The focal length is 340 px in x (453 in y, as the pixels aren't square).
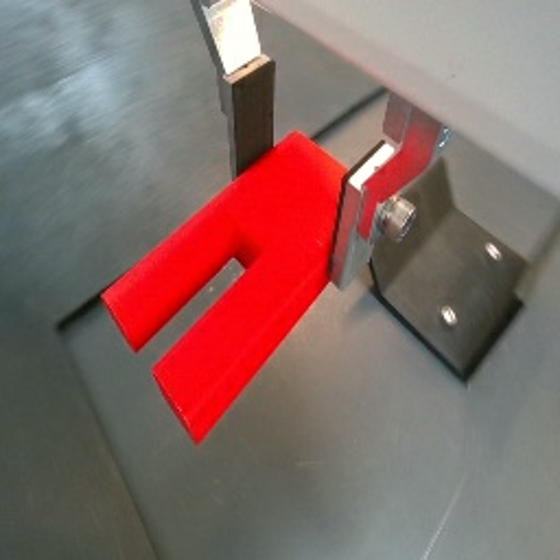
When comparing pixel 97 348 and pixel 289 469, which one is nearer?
pixel 289 469

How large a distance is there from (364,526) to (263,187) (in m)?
0.159

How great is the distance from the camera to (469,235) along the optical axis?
30.8cm

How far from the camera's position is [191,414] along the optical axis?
10.6 centimetres

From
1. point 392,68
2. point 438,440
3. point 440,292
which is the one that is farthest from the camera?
point 440,292

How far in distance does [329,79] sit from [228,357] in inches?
13.37

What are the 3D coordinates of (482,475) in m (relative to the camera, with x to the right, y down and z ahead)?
(0.133, 0.092, 0.216)

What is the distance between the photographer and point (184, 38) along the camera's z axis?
0.304 meters

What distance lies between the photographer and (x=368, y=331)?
0.873 ft

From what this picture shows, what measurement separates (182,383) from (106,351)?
17.1cm

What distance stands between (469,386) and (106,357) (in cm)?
26.4

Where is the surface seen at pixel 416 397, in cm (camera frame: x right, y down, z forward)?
(10.1, 6.1, 24.0)

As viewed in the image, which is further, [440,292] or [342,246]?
[440,292]

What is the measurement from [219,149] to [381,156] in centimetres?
23.4

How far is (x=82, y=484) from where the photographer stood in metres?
0.183

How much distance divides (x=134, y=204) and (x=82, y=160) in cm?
4.4

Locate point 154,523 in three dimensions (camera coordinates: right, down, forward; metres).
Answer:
(-0.070, 0.106, 0.199)

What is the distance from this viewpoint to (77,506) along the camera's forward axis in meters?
0.173

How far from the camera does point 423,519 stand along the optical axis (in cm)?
20.3

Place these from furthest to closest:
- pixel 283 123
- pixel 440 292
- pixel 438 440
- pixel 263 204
pixel 283 123 → pixel 440 292 → pixel 438 440 → pixel 263 204

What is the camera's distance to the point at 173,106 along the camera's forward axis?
11.70 inches

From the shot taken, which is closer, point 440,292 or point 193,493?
point 193,493

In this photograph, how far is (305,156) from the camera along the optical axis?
0.525 feet
